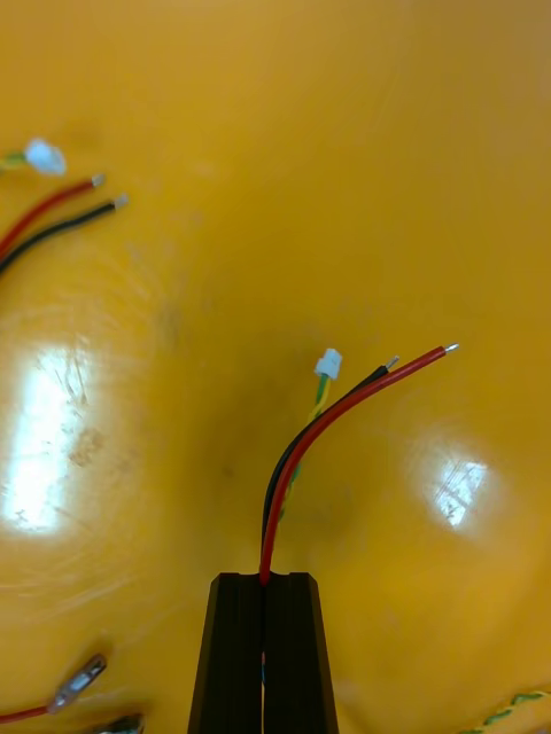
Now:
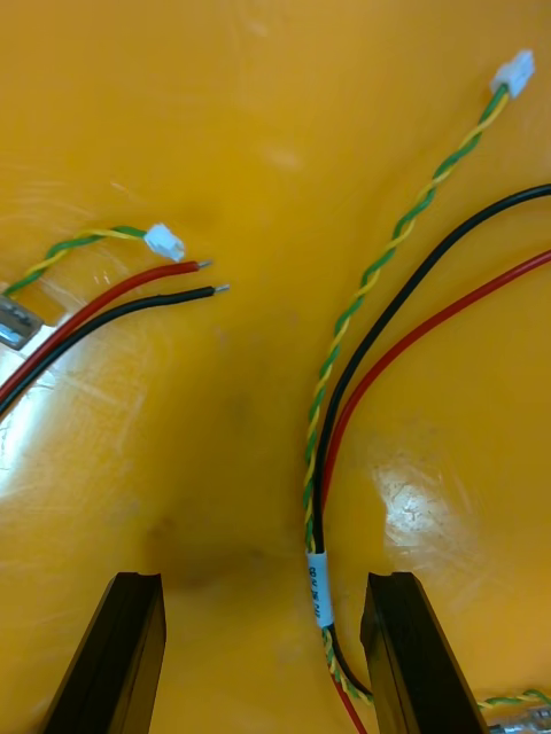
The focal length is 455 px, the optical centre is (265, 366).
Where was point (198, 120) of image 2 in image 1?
[54, 34]
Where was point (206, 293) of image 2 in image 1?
[107, 208]
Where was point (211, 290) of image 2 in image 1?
[112, 204]
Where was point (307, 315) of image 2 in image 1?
[212, 212]
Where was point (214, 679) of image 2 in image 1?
hidden
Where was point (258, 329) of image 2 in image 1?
[169, 236]
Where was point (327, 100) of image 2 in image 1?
out of view
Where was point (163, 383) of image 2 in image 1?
[92, 311]
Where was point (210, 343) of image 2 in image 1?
[126, 260]
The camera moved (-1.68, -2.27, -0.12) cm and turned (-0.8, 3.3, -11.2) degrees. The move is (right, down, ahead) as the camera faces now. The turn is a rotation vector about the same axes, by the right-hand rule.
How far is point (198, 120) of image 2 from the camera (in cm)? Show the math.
In image 1: (54, 34)
Lens distortion: too large to triangulate
Depth ≈ 7.3 cm
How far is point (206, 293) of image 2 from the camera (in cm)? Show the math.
In image 1: (107, 208)
Lens distortion: small
Corrected for the turn = (107, 208) rotated by (0.8, -3.3, 11.2) degrees = (112, 167)
Disparity in y = 167 − 293 = -126 px
Pixels from centre = 167 − 366 = -199 px
Depth = (focal length × move down − pixels from centre × move ahead) ÷ disparity = (455 × (-2.27) − (-199) × (-0.12)) ÷ (-126) = (-1032.85 − 23.88) ÷ (-126) = -1056.73 ÷ (-126) = 8.4 cm
